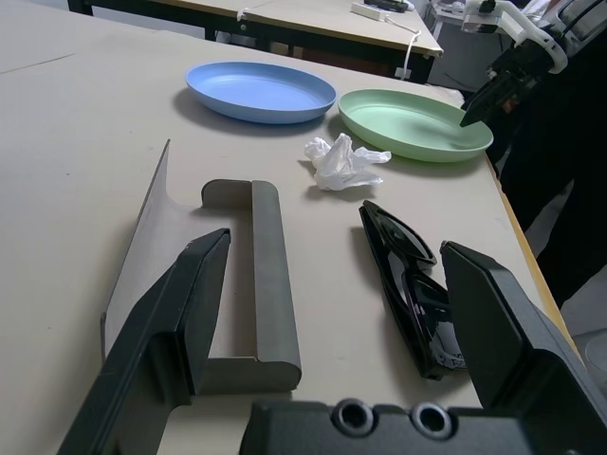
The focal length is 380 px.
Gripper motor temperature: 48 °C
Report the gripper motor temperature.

48 °C

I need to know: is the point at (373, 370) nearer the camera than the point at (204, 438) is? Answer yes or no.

No

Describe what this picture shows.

A gripper is held over a pale table with an open case, a pair of dark sunglasses, a crumpled white tissue and two round plates on it.

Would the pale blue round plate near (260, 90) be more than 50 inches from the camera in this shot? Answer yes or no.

No

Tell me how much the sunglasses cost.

I can't tell the price of the sunglasses from the photo.

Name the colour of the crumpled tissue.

The crumpled tissue is white.

